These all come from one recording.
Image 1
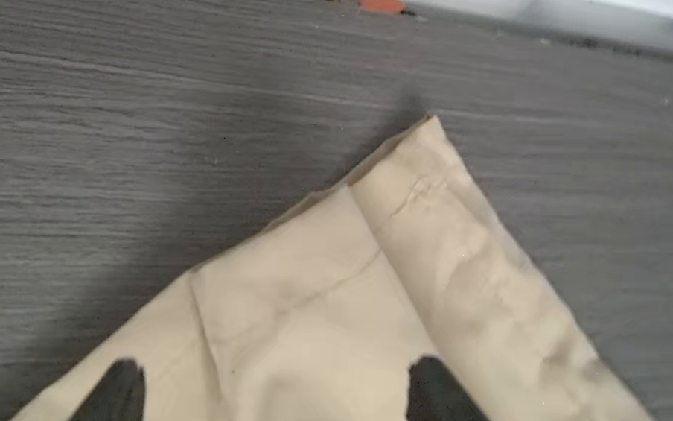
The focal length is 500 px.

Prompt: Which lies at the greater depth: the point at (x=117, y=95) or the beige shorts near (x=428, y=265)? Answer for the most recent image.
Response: beige shorts near (x=428, y=265)

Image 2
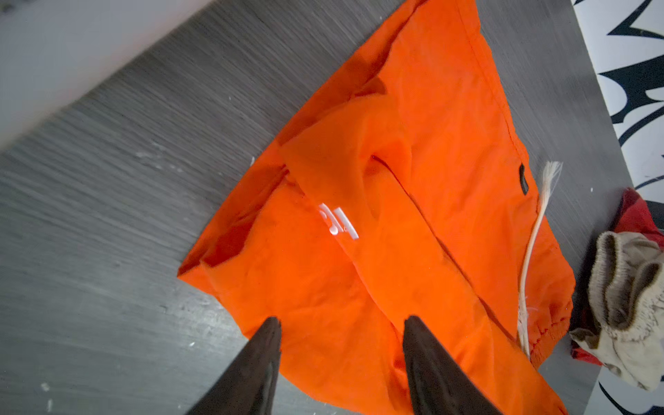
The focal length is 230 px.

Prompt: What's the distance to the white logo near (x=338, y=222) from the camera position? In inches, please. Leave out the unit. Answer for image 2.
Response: 6.2

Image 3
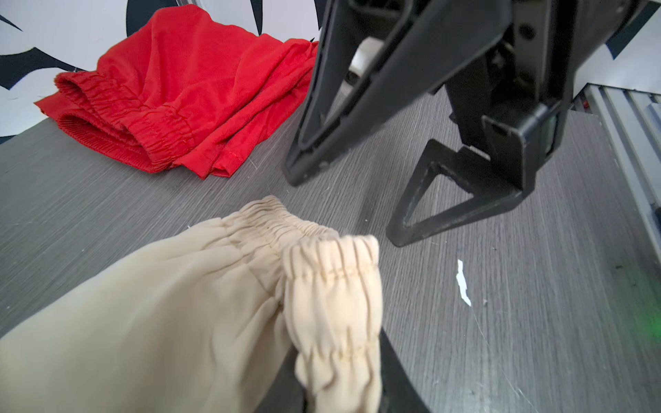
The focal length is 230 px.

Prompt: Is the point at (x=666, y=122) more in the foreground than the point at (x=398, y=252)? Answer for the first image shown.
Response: No.

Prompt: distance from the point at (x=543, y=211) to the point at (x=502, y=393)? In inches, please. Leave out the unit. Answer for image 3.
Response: 6.6

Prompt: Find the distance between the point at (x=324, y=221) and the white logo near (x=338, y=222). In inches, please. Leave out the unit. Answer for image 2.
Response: 0.6

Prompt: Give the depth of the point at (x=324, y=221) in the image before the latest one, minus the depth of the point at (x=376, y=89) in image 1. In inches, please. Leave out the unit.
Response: -2.6

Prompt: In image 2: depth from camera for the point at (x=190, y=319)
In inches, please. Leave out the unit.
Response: 6.1

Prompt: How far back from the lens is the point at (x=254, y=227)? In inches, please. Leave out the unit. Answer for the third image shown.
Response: 6.5

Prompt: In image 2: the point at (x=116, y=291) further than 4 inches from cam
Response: Yes.

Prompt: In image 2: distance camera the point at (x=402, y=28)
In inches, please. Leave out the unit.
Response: 7.4

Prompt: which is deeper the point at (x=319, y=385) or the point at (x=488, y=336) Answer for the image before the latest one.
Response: point at (x=488, y=336)

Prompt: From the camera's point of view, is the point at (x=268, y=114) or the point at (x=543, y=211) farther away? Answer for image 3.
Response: point at (x=268, y=114)

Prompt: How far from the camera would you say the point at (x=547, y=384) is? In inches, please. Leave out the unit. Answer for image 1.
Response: 9.8

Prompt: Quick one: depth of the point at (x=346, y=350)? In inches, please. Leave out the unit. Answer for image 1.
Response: 7.1

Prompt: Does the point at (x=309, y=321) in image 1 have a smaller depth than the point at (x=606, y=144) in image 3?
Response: Yes.

